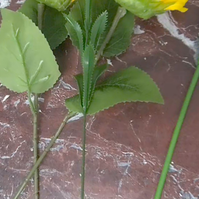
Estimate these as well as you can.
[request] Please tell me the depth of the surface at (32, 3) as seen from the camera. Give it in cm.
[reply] Roughly 27.7 cm.
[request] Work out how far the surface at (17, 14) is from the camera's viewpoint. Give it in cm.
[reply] 21.1 cm, roughly.
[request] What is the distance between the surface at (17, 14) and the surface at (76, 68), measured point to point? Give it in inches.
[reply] They're about 3.5 in apart.
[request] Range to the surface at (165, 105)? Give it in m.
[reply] Estimated at 0.245 m.
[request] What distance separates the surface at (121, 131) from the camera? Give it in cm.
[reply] It's about 25.0 cm away.
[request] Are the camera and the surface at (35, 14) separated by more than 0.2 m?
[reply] yes
